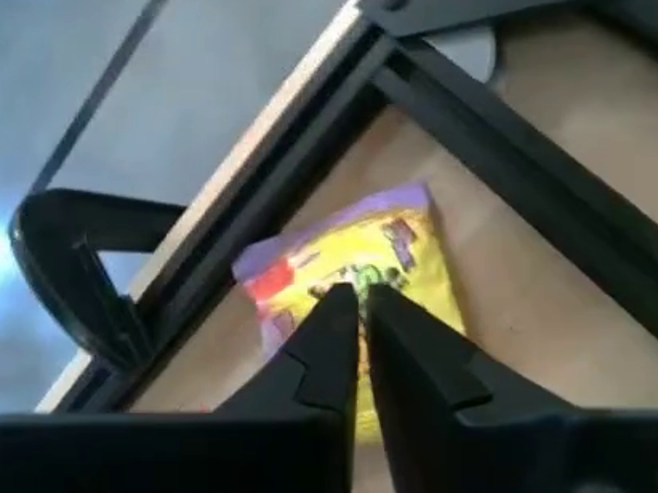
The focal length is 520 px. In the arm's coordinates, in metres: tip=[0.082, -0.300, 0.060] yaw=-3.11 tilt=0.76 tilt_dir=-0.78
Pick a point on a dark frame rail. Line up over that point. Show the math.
Dark frame rail: at (548, 167)
Going straight down, the gripper lands at: (469, 302)
Error right in the picture ≈ 0.028 m
Error up in the picture ≈ 0.037 m
Picture right, in the arm's axes = (cos(yaw), sin(yaw)) = (cos(-3.11), sin(-3.11)) = (-1.000, -0.032)
Picture up, in the arm's axes = (-sin(yaw), cos(yaw)) = (0.032, -1.000)
Move = error right * picture right + error up * picture up = 0.028 * (-1.000, -0.032) + 0.037 * (0.032, -1.000) = (-0.027, -0.038) m
Goal = tip + move = (0.082, -0.300) + (-0.027, -0.038) = (0.055, -0.338) m
Length of the move = sqrt((-0.027)^2 + (-0.038)^2) = 0.047 m
Lined up before the move (within 0.02 m)? 0.047 >= 0.02, so no
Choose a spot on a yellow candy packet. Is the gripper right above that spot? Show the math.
Yellow candy packet: at (359, 260)
Going straight down, the gripper lands at: (469, 302)
Error right in the picture ≈ -0.035 m
Error up in the picture ≈ 0.014 m
Picture right, in the arm's axes = (cos(yaw), sin(yaw)) = (cos(-3.11), sin(-3.11)) = (-1.000, -0.032)
Picture up, in the arm's axes = (-sin(yaw), cos(yaw)) = (0.032, -1.000)
Move = error right * picture right + error up * picture up = -0.035 * (-1.000, -0.032) + 0.014 * (0.032, -1.000) = (0.035, -0.013) m
Goal = tip + move = (0.082, -0.300) + (0.035, -0.013) = (0.117, -0.313) m
Length of the move = sqrt(0.035^2 + (-0.013)^2) = 0.037 m
Lined up (within 0.02 m)? 0.037 >= 0.02, so no
